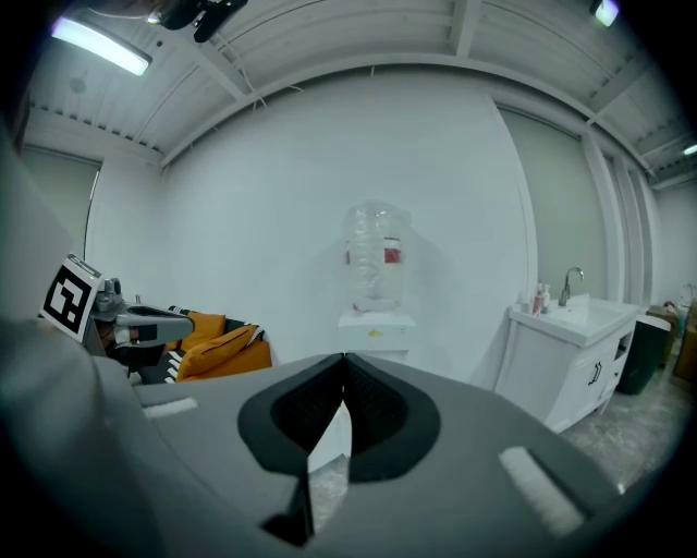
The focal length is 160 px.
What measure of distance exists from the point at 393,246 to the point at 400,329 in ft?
1.193

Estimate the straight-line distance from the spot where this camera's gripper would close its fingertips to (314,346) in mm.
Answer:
1144

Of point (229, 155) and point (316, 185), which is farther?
point (229, 155)

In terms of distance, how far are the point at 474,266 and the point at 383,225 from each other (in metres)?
0.675

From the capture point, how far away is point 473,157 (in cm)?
83.9

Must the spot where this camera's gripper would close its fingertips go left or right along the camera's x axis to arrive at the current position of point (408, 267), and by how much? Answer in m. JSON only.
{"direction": "right", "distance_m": 0.388}

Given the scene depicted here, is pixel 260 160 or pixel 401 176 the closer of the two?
pixel 401 176

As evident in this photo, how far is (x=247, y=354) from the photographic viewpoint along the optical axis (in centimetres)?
100.9

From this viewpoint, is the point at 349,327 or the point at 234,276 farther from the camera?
the point at 234,276

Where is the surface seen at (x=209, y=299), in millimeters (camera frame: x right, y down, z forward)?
(-1368, 257, 1358)

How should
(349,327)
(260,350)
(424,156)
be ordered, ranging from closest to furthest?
(349,327)
(424,156)
(260,350)

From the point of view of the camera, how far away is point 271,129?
1175 millimetres

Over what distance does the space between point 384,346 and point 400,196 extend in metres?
0.873

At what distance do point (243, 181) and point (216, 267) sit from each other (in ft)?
2.748

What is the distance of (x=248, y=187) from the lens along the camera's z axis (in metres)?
1.220

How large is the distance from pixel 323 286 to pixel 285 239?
1.456 ft

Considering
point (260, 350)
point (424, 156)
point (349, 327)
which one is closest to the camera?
point (349, 327)

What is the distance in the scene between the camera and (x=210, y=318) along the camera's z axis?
126.8 cm

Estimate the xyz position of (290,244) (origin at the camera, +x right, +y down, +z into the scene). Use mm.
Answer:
(-404, -206, 1134)

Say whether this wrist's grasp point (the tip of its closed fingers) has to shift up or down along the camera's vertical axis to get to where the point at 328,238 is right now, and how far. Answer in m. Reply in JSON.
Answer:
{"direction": "up", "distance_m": 0.287}

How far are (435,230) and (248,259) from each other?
138.0cm

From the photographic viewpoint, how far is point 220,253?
130.1 centimetres

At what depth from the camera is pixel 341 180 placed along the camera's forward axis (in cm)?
104.1

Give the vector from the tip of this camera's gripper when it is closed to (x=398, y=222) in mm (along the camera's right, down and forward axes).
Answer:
(242, -285, 612)

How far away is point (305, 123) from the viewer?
109.7 centimetres

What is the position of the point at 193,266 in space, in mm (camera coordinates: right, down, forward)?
(-1678, -76, 1417)

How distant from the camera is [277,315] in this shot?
1.181 metres
